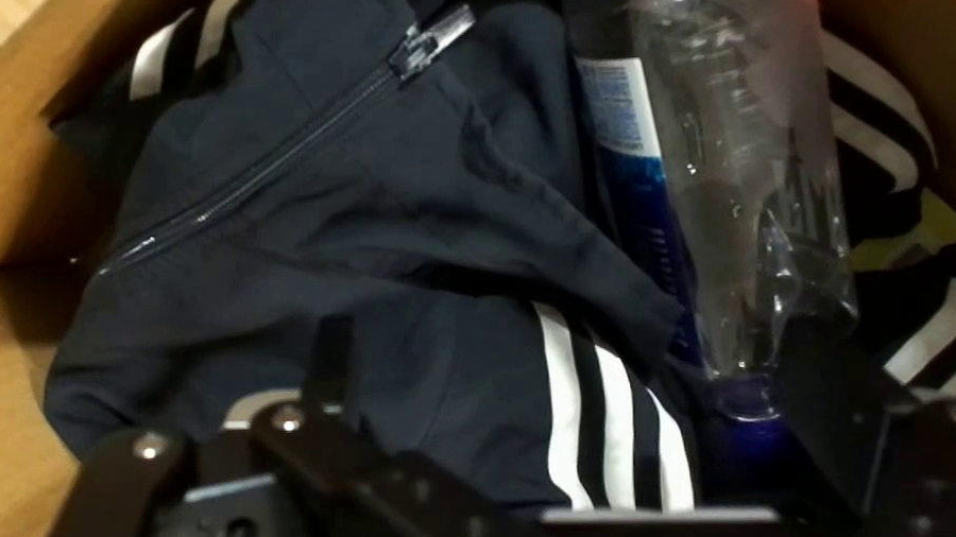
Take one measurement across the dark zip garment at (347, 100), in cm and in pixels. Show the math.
Real span ≈ 13.7 cm
Endpoints: (130, 265), (469, 9)
Span in the image = √((469 − 130)² + (265 − 9)²) = 425 px
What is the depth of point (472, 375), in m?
0.25
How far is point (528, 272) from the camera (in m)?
0.24
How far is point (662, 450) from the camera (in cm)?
25.3
